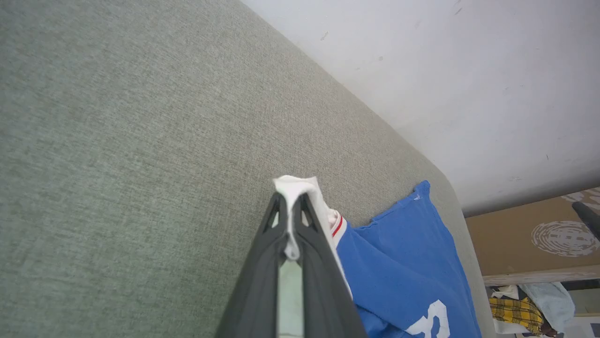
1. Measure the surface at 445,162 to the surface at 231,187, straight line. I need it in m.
Approximately 0.825m.
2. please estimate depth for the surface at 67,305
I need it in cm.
Approximately 10.3cm.
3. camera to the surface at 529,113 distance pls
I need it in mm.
Approximately 584mm.
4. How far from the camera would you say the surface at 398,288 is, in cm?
Approximately 24.6cm.
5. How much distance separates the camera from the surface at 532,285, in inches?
Approximately 47.2in.
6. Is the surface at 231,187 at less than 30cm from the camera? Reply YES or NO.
YES.
